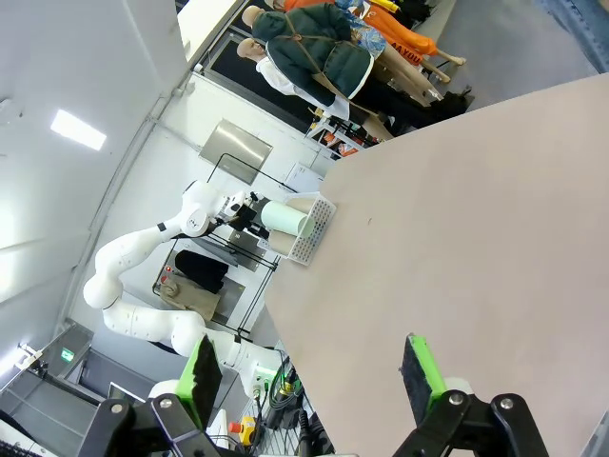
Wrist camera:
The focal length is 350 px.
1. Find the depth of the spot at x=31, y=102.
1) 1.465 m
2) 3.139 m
1)
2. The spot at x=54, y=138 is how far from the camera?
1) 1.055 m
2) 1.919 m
2)
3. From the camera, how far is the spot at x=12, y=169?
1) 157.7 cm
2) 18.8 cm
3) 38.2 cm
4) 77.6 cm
1)
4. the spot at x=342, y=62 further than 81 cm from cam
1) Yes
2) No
1)
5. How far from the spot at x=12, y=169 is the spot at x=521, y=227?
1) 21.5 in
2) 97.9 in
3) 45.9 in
2)
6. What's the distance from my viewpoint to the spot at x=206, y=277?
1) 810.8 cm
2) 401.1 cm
2)
